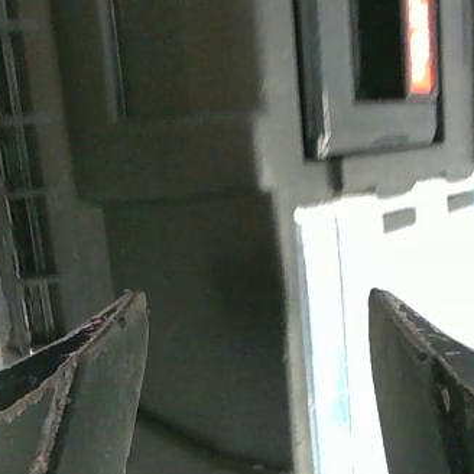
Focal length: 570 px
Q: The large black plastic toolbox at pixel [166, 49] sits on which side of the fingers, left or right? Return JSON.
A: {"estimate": "left"}
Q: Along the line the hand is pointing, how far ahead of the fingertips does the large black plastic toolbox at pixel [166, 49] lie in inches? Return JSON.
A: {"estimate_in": 2.3}
